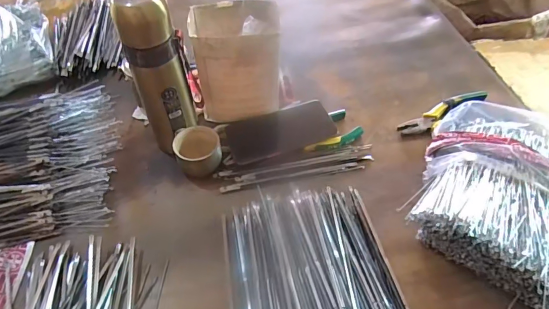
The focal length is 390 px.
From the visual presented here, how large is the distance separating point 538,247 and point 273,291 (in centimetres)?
27.0

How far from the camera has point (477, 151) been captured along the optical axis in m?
0.48

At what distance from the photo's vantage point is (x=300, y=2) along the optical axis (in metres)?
0.82

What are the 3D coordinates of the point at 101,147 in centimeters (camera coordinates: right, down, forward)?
(-25.9, -1.0, 56.7)

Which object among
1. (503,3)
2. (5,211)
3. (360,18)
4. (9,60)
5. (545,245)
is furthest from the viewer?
(503,3)

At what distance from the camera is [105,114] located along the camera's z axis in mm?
604

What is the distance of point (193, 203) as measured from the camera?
20.55 inches

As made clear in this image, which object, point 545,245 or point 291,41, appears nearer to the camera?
point 545,245

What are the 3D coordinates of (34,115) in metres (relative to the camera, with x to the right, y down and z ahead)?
(-0.334, -0.055, 0.521)

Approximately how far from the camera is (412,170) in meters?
0.55

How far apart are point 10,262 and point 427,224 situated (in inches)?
19.79

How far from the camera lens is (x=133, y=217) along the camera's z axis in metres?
0.52

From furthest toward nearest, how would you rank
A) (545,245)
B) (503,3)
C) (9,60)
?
(503,3)
(9,60)
(545,245)

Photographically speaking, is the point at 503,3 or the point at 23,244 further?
the point at 503,3

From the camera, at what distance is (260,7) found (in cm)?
54.6

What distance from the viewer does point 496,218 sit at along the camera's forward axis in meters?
0.42

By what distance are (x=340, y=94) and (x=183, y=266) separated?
1.166 feet

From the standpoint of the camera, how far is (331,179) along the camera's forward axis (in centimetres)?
53.1

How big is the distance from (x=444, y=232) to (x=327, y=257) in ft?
0.42

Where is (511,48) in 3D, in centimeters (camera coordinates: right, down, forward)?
(61.7, -27.7, 105.4)

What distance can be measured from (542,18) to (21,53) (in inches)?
49.35

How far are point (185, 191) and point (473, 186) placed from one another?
358 mm

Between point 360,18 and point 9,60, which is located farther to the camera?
point 360,18
